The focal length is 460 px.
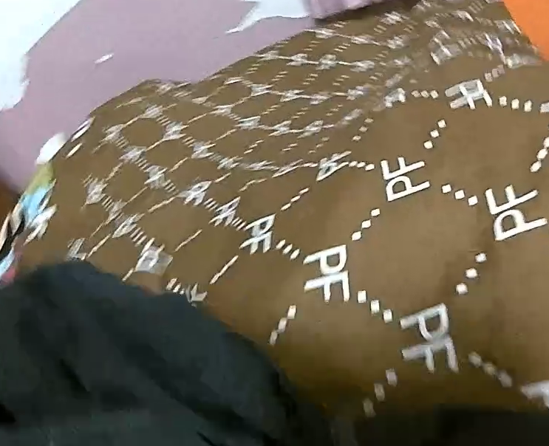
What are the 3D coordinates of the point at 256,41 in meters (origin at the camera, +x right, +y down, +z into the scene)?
(-0.042, -0.372, 0.872)

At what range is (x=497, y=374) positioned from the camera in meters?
0.17

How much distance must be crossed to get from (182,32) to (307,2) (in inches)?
10.61

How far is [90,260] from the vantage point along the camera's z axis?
1.344 ft

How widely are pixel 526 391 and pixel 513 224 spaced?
84 millimetres

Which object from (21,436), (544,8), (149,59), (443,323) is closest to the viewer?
(21,436)

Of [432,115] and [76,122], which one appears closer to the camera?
[432,115]

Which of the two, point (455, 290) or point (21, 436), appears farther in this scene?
point (455, 290)

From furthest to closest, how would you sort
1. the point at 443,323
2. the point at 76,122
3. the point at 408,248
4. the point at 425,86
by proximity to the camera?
the point at 76,122
the point at 425,86
the point at 408,248
the point at 443,323

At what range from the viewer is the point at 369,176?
281 mm

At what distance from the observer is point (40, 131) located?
108.4 cm

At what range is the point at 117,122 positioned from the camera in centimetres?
67.6

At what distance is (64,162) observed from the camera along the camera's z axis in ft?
2.44

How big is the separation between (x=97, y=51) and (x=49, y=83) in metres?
0.17

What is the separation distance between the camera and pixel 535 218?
19.7cm

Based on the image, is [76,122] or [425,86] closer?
[425,86]

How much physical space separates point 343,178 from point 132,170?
14.86 inches

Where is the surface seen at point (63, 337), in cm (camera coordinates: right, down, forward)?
(-9.7, 4.7, 18.5)

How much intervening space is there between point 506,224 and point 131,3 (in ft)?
2.94

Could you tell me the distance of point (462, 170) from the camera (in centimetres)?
24.0

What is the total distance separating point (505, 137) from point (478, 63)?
0.343ft

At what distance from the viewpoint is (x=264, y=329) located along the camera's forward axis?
25.9 centimetres

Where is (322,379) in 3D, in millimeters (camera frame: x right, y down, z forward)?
(24, 80, 221)
